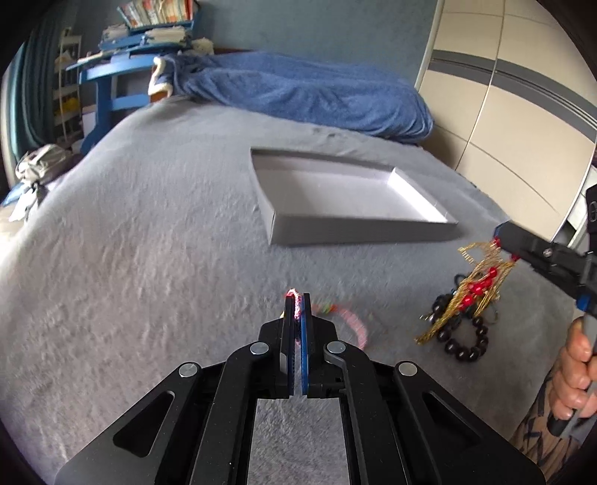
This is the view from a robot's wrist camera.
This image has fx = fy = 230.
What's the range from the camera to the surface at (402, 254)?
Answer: Looks like 26.1 cm.
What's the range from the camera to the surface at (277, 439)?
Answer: Looks like 9.6 cm.
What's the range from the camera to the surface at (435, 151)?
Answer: Looks like 152.4 cm.
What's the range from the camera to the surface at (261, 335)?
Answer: Looks like 9.1 cm.
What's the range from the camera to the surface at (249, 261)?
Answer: Looks like 20.2 cm.
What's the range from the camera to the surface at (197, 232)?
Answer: Looks like 21.6 cm.
